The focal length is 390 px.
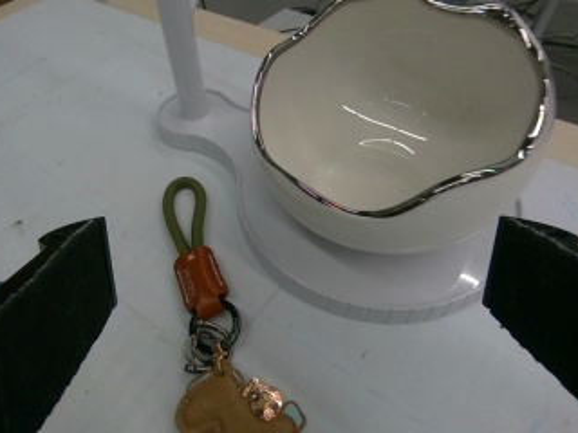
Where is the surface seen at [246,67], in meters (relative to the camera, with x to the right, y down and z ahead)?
(-0.039, -0.136, 0.356)

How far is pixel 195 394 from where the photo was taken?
176 millimetres

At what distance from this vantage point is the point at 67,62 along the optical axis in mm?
366

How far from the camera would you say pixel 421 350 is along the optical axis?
196 mm

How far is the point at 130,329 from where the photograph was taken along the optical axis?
0.200m

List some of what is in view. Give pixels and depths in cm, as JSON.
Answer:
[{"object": "green loop keychain", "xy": [201, 269], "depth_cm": 20.8}, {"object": "white egg-shaped bowl", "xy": [407, 127], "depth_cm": 23.7}, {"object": "small tan charm", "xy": [235, 406], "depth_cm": 17.3}]

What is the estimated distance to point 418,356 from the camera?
0.195m

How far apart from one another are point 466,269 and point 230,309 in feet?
0.403

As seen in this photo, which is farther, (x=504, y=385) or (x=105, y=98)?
(x=105, y=98)

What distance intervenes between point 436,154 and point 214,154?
0.145 meters

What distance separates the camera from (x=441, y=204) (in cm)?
15.1

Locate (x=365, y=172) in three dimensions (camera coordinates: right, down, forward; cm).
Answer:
(4.7, -2.7, 24.8)

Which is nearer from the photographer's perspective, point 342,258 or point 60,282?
point 60,282

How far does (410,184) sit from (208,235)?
0.408 ft

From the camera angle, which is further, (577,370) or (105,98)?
(105,98)

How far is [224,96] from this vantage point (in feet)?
0.994

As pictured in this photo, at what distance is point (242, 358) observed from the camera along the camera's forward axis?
0.192 m

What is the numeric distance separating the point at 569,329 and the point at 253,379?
0.449ft
